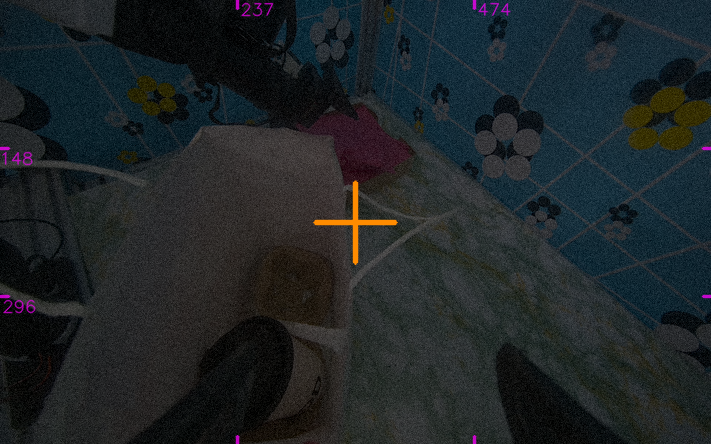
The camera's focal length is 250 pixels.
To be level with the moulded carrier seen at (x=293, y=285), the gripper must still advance 25 cm.
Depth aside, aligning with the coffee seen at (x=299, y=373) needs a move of 7 cm left and 16 cm down.
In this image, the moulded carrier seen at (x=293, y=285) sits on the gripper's left.
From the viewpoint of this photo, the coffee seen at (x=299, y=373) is 25 cm away.
